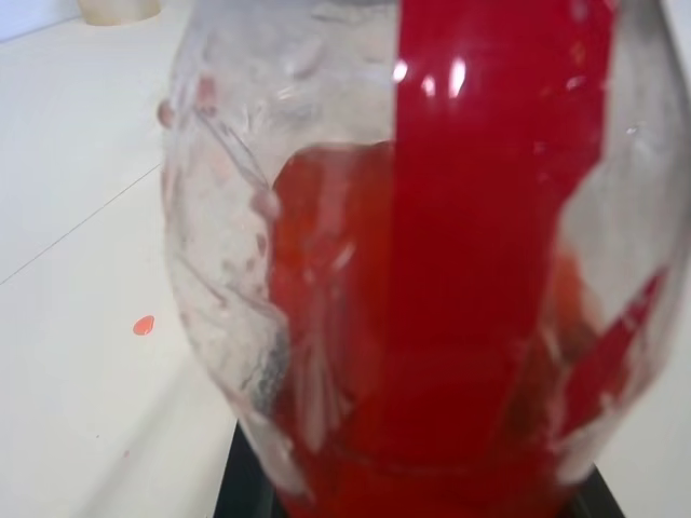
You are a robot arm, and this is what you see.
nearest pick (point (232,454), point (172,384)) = Point (232,454)
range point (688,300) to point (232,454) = 22.1cm
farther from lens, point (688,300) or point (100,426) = Point (688,300)
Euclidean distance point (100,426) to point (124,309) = 5.6cm
